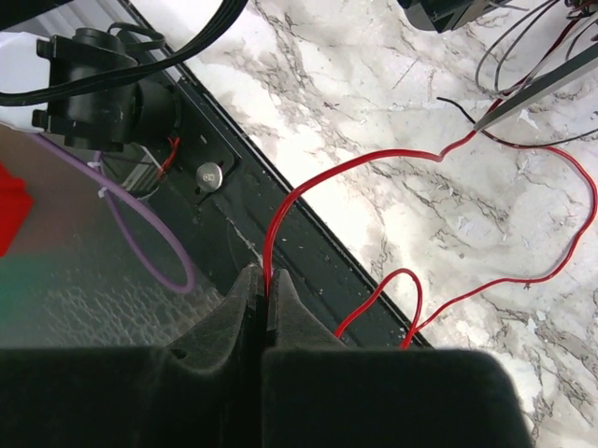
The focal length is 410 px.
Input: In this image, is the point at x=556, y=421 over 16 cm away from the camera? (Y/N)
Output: Y
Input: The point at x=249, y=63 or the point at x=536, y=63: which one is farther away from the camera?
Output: The point at x=249, y=63
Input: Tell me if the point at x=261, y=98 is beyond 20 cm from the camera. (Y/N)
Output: Y
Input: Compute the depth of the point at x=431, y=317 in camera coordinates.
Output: 35.1 cm
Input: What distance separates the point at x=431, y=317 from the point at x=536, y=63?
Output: 21.6 cm
